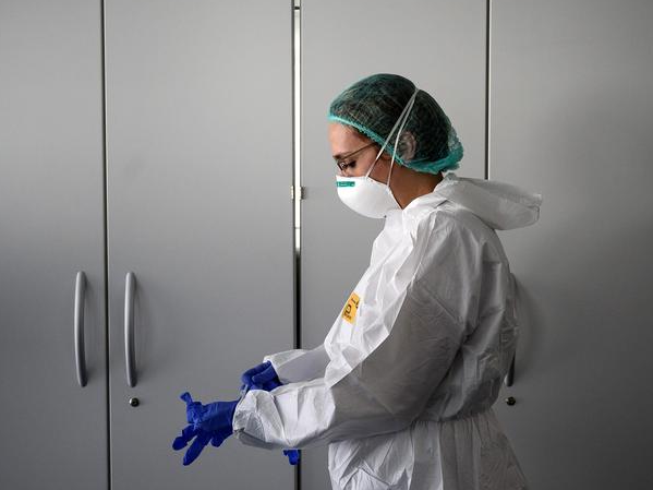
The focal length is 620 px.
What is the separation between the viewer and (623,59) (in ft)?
5.78

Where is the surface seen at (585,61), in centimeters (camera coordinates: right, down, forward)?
(74, -52, 176)

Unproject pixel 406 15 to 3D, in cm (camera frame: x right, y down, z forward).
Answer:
(23, -66, 178)

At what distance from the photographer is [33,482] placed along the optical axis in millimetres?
1848

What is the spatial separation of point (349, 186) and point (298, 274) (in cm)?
56

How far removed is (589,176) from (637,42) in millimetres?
400

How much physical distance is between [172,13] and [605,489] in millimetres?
1878

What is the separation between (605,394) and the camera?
1.80 metres

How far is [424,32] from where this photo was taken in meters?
1.78

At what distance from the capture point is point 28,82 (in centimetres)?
181

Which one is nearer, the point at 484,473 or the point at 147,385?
the point at 484,473

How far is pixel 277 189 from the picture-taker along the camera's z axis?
1814mm

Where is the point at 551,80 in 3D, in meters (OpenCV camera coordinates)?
(0.64, -0.47, 1.77)

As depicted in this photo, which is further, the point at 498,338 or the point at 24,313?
the point at 24,313

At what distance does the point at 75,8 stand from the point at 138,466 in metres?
1.35

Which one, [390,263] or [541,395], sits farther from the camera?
[541,395]

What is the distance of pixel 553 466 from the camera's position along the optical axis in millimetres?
1811

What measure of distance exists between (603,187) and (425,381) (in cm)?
100

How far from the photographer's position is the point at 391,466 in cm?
114

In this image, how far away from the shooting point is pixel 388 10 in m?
1.79

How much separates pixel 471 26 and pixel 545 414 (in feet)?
3.74
